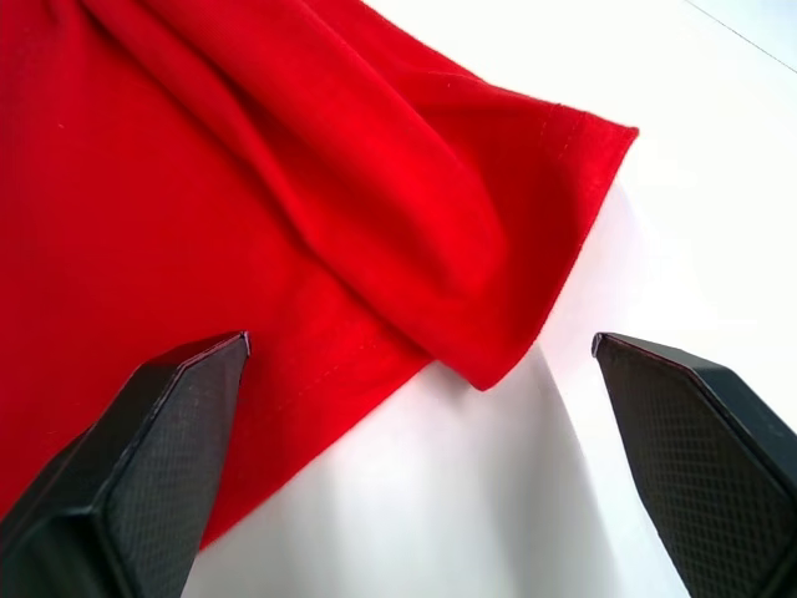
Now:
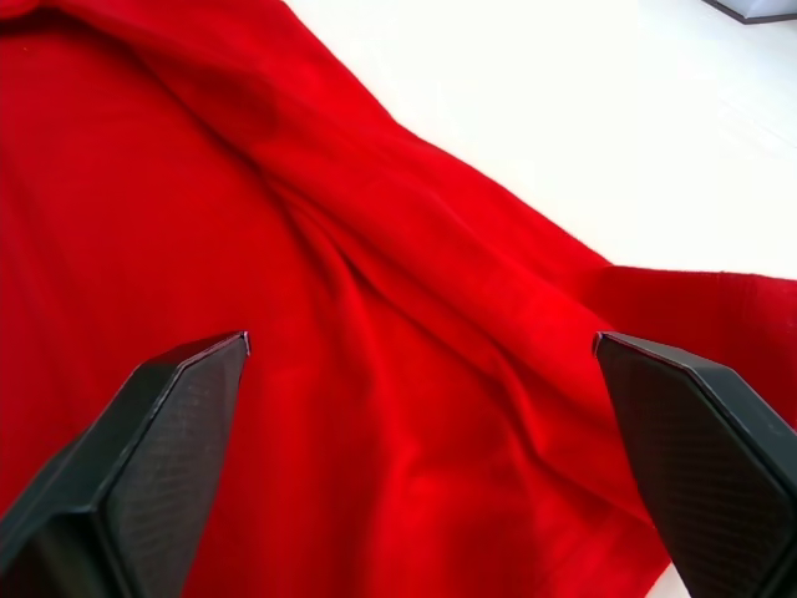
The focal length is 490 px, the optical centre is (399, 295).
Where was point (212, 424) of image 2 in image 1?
on the gripper
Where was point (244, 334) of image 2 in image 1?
on the gripper
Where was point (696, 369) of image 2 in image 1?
on the gripper
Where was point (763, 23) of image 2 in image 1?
out of view
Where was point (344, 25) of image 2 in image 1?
out of view
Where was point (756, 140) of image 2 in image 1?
out of view
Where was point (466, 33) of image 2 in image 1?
out of view
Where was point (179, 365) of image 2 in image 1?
on the gripper
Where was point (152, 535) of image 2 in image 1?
on the gripper
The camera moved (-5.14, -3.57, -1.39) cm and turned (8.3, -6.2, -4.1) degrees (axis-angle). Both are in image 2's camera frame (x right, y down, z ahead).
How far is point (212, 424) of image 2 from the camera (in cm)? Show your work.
In image 1: it moves with the camera, so can't triangulate
Estimated depth ≈ 8.1 cm
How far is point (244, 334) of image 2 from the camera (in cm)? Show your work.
In image 1: it moves with the camera, so can't triangulate
Estimated depth ≈ 10.1 cm
